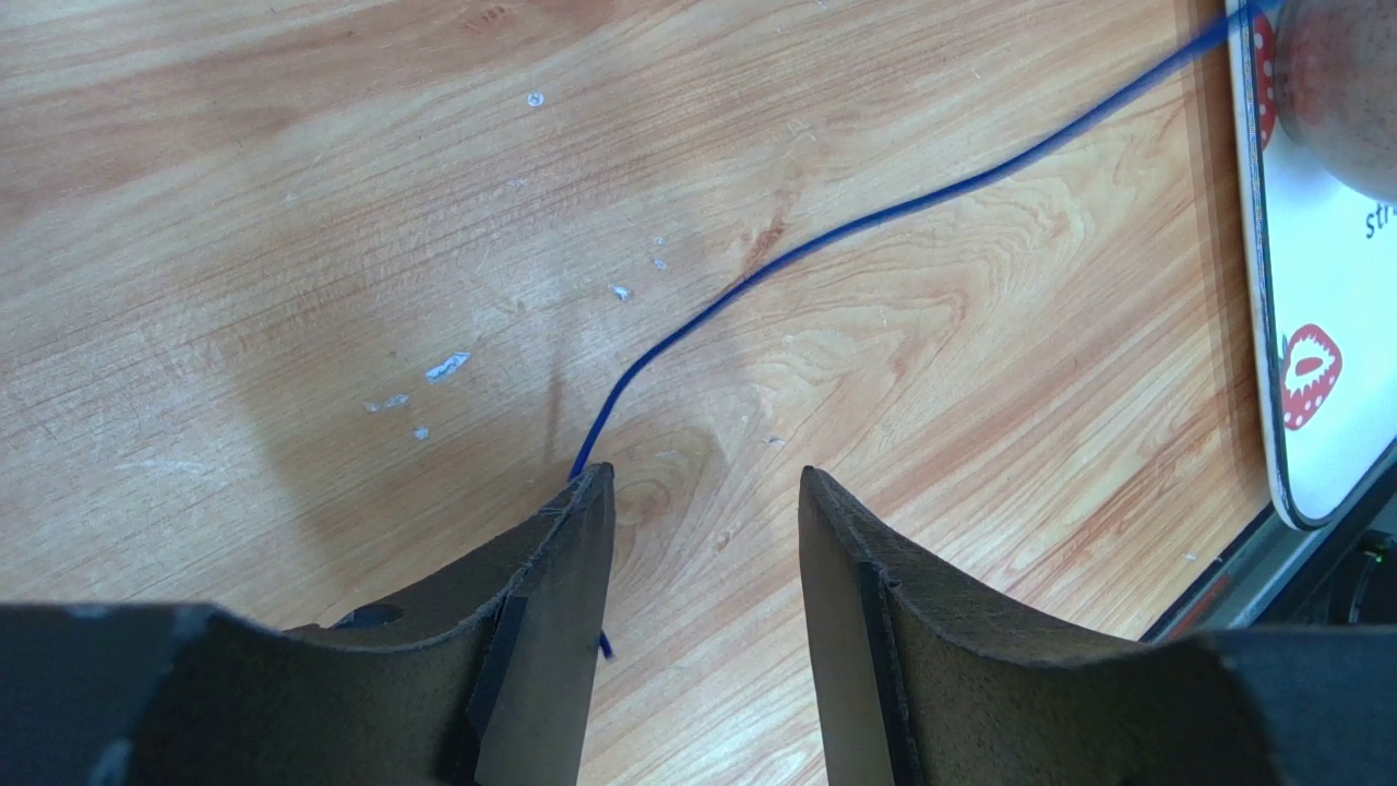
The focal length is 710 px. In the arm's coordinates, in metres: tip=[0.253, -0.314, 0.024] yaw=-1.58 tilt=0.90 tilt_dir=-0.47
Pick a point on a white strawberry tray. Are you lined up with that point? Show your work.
White strawberry tray: at (1322, 233)
Spot straight below the gripper: (672, 476)
Offset right in the picture ≈ 0.302 m
Offset up in the picture ≈ 0.079 m
Picture right, in the arm's axes = (cos(yaw), sin(yaw)) = (cos(-1.58), sin(-1.58)) = (-0.009, -1.000)
Picture up, in the arm's axes = (-sin(yaw), cos(yaw)) = (1.000, -0.009)
Move = offset right × picture right + offset up × picture up = 0.302 × (-0.009, -1.000) + 0.079 × (1.000, -0.009) = (0.076, -0.303) m
Goal = tip + move = (0.253, -0.314) + (0.076, -0.303) = (0.329, -0.617) m
Length of the move = √(0.076² + (-0.303)²) = 0.312 m
Lined up (within 0.02 m)? 0.312 ≥ 0.02, so no
